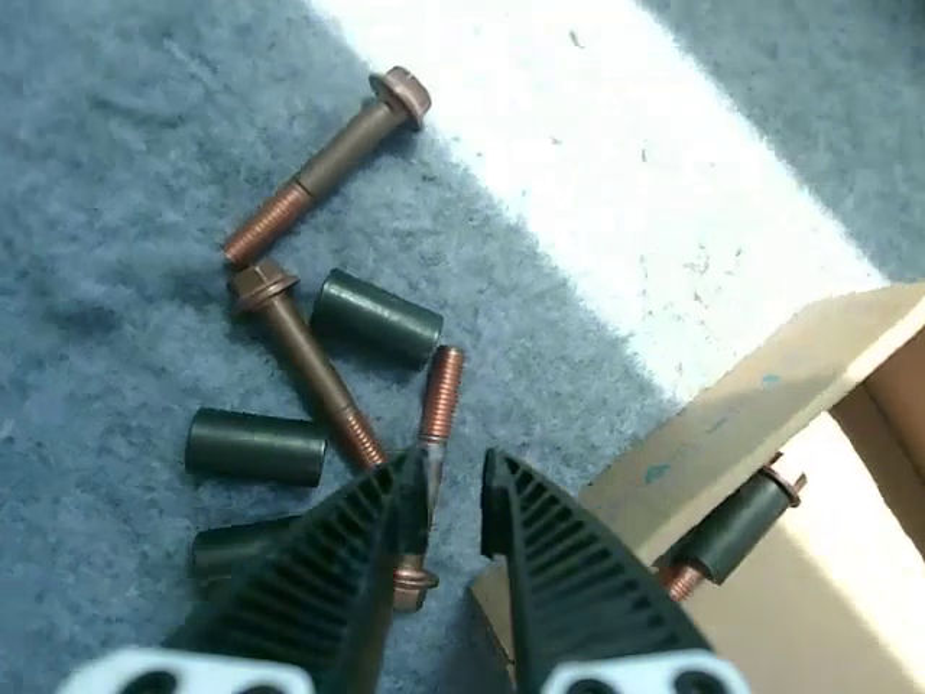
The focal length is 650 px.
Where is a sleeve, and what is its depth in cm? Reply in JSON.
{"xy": [376, 317], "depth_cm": 17.9}
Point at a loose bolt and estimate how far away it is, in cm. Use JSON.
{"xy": [437, 388], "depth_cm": 19.1}
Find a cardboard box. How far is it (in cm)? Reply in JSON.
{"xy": [723, 418], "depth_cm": 18.9}
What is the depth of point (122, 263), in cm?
17.8
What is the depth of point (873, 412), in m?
0.231
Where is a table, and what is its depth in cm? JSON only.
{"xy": [87, 216], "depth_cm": 17.7}
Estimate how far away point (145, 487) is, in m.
0.177
